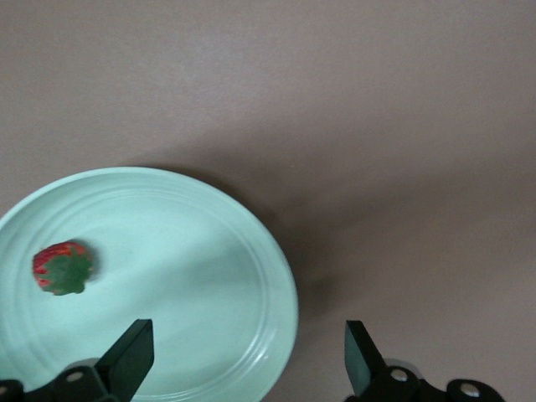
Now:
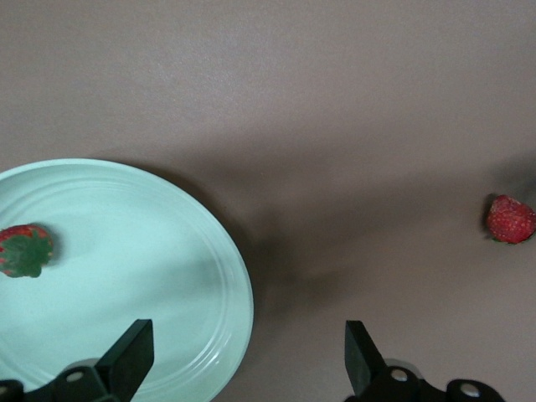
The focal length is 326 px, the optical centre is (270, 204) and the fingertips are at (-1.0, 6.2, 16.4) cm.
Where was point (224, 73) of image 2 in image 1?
[246, 67]
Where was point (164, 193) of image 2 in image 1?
[197, 194]
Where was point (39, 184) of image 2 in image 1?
[74, 198]
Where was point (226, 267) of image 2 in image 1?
[264, 262]
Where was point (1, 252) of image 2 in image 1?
[44, 274]
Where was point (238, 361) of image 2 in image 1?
[286, 357]
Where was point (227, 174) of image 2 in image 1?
[257, 168]
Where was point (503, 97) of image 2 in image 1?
out of view
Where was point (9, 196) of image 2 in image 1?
[45, 213]
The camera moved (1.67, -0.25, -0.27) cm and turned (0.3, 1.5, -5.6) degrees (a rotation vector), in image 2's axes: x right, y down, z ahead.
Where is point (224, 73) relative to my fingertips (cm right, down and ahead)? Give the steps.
Match in image 1: (246, 67)
Lens distortion: small
With the camera's turn undone = (246, 67) rotated by (-0.3, -1.5, 5.6) degrees = (251, 67)
Shift in x = 251 - 224 = 27 px
Pixels from centre = 251 - 270 = -19 px
Depth = (focal length * move right - pixels from centre * move ahead) / shift = (326 * 1.67 - (-19) * (-0.27)) / 27 = (544.42 - 5.13) / 27 = 539.29 / 27 = 20.0 cm
Right of the camera = (x - centre x) * depth / focal length = (224 - 270) * 20.0 / 326 = -2.8 cm
Down from the camera = (y - centre y) * depth / focal length = (73 - 204) * 20.0 / 326 = -8.0 cm
Offset = (right, down, depth) - fingertips = (-2.8, -8.0, 20.0) - (-1.0, 6.2, 16.4) = (-1.8, -14.2, 3.6) cm
Between the fingers? no
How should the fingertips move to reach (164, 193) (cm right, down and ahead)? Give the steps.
Match in image 1: (197, 194)
Lens distortion: small
With the camera's turn undone = (197, 194) rotated by (-0.3, -1.5, 5.6) degrees = (189, 188)
Shift in x = 189 - 164 = 25 px
Pixels from centre = 189 - 270 = -81 px
Depth = (focal length * move right - pixels from centre * move ahead) / shift = (326 * 1.67 - (-81) * (-0.27)) / 25 = (544.42 - 21.87) / 25 = 522.55 / 25 = 20.9 cm
Right of the camera = (x - centre x) * depth / focal length = (164 - 270) * 20.9 / 326 = -6.8 cm
Down from the camera = (y - centre y) * depth / focal length = (193 - 204) * 20.9 / 326 = -0.7 cm
Offset = (right, down, depth) - fingertips = (-6.8, -0.7, 20.9) - (-1.0, 6.2, 16.4) = (-5.8, -6.9, 4.5) cm
Between the fingers? no
